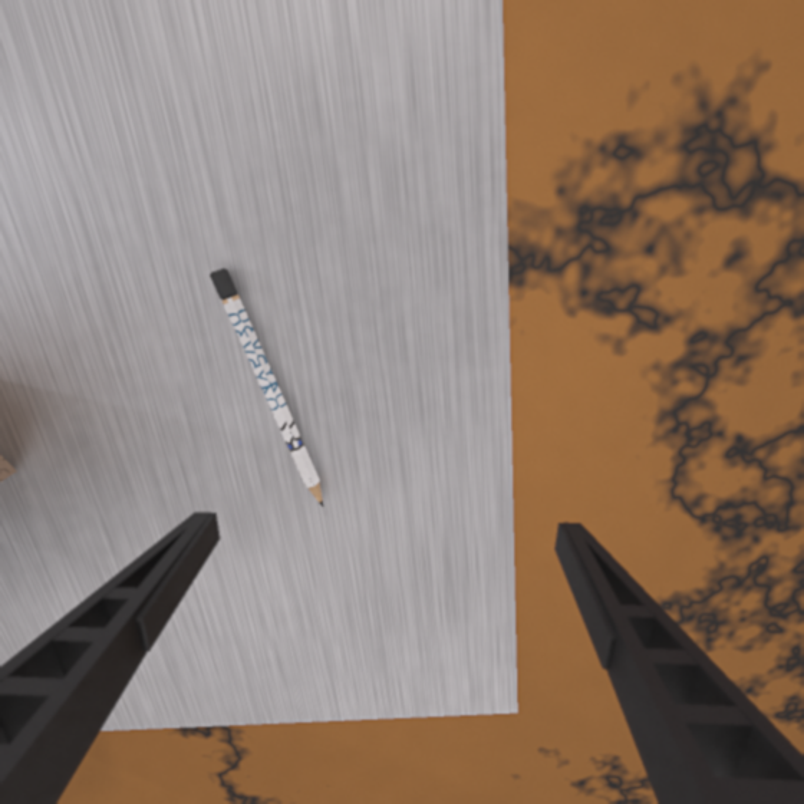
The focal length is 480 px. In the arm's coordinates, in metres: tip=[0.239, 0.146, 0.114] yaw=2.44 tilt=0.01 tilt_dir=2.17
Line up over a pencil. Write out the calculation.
Pencil: pixel (266, 379)
Going straight down, the gripper lands at: (400, 377)
Error right in the image ≈ -0.057 m
Error up in the image ≈ 0.001 m
Image right, in the arm's axes = (cos(yaw), sin(yaw)) = (cos(2.44), sin(2.44)) = (-0.764, 0.645)
Image up, in the arm's axes = (-sin(yaw), cos(yaw)) = (-0.645, -0.764)
Move = error right × image right + error up × image up = -0.057 × (-0.764, 0.645) + 0.001 × (-0.645, -0.764) = (0.043, -0.038) m
Target = tip + move = (0.239, 0.146) + (0.043, -0.038) = (0.282, 0.108) m
Length of the move = √(0.043² + (-0.038)²) = 0.057 m
Already lined up (within 0.02 m)? 0.057 ≥ 0.02, so no
